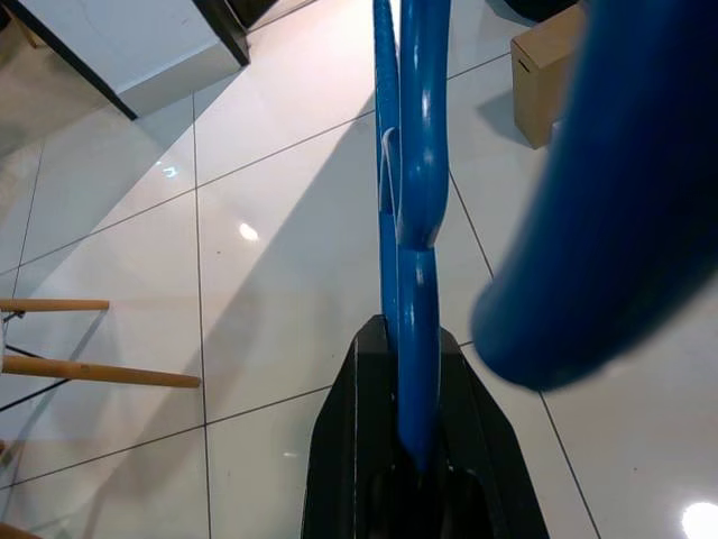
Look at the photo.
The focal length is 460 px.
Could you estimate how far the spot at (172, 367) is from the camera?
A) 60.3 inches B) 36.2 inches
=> B)
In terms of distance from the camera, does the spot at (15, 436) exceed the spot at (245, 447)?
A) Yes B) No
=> A)
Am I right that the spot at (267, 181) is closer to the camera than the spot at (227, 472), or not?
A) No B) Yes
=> A)
